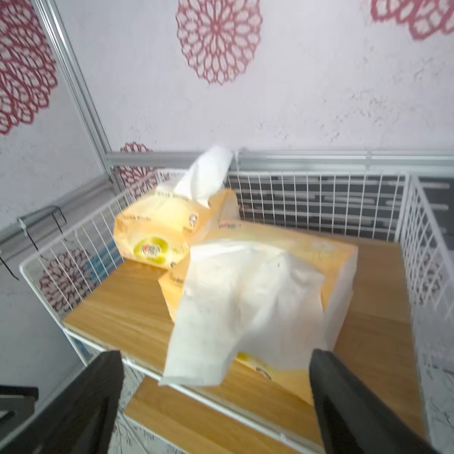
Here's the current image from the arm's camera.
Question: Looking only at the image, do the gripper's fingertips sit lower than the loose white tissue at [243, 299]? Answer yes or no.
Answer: Yes.

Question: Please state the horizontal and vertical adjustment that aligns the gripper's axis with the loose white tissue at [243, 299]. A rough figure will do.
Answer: Move the gripper 0.02 meters to the right and 0.02 meters down.

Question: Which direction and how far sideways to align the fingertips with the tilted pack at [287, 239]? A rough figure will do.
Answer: 0.05 meters to the right.

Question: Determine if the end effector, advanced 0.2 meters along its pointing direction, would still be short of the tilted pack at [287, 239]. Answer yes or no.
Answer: no

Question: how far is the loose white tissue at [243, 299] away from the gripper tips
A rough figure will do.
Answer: 0.07 meters away.

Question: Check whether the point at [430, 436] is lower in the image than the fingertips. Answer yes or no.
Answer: Yes.

